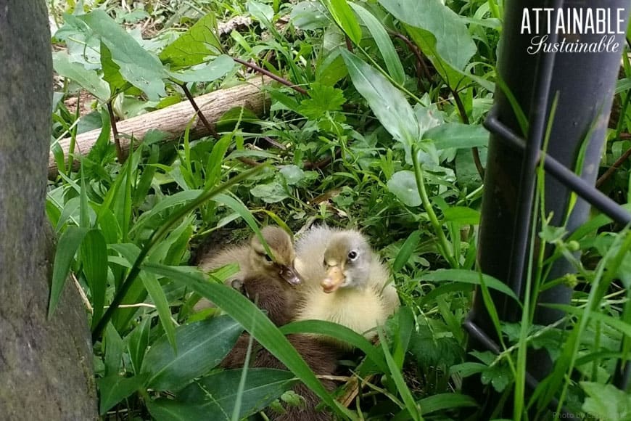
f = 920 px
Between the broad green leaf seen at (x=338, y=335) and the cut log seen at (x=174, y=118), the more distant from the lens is the cut log.
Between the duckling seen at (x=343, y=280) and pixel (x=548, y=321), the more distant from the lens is the duckling seen at (x=343, y=280).
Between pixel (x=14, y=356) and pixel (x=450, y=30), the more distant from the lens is pixel (x=450, y=30).
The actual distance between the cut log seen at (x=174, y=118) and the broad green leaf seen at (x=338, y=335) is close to 22.4 inches.
